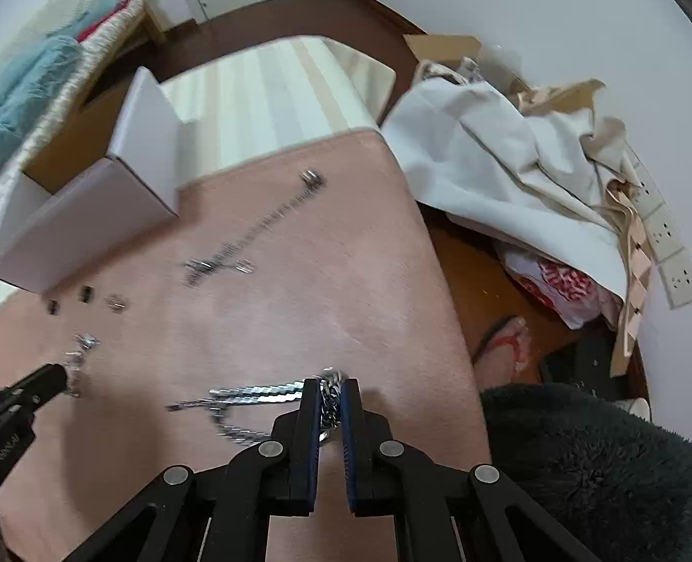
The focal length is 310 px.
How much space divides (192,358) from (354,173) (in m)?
0.148

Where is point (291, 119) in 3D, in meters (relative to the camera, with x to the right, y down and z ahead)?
(-0.040, -0.126, 0.212)

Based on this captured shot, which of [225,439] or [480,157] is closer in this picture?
[225,439]

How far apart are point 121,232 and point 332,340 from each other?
0.168 meters

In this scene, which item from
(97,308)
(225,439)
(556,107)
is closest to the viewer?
(225,439)

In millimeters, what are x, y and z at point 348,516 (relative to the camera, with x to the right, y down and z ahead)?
(3, 115, 120)

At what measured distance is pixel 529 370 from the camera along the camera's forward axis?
1.737ft

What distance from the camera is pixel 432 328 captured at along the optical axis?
15.1 centimetres

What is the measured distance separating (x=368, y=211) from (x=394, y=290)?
0.050 metres

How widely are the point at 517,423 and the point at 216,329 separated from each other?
253 millimetres

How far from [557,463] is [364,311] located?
0.553 ft

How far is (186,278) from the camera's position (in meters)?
0.172

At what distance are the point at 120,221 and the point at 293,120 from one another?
0.478 feet

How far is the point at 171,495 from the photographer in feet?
0.156

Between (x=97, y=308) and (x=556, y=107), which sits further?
(x=556, y=107)

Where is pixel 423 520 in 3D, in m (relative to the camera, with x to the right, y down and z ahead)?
(0.016, 0.047, 0.046)

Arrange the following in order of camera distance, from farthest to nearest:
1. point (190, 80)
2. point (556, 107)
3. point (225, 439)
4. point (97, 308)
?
point (556, 107)
point (190, 80)
point (97, 308)
point (225, 439)

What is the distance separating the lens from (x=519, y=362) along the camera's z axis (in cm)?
50.9

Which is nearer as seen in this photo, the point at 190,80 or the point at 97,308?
the point at 97,308

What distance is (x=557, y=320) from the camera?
22.12 inches

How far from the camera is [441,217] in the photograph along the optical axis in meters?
0.669

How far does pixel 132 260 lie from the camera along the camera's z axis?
0.595 ft

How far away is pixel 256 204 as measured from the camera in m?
0.185
